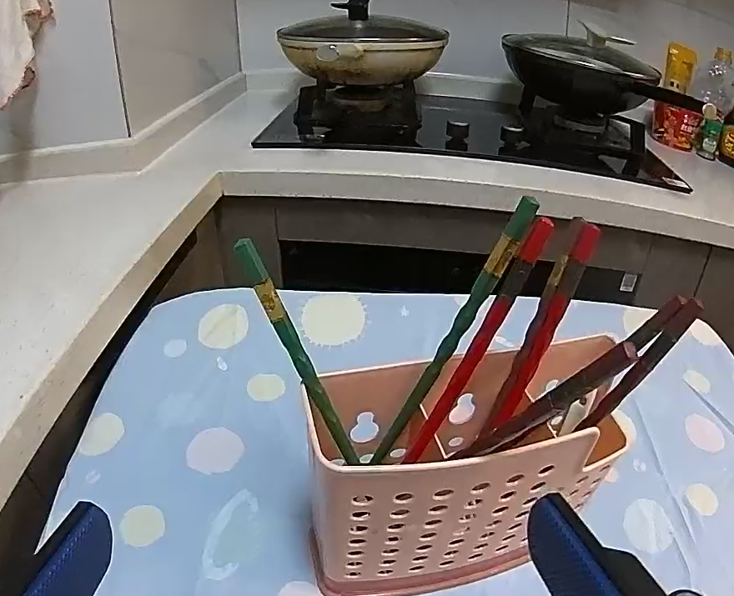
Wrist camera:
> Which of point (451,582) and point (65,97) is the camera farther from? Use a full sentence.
Of point (451,582) and point (65,97), the one with the larger depth is point (65,97).
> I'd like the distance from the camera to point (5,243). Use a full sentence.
The camera depth at point (5,243) is 54.5 centimetres.
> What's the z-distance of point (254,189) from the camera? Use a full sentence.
The depth of point (254,189) is 72.6 centimetres.
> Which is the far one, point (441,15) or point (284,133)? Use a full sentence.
Between point (441,15) and point (284,133), the one lying at greater depth is point (441,15).
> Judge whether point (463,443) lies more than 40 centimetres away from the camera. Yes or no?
no
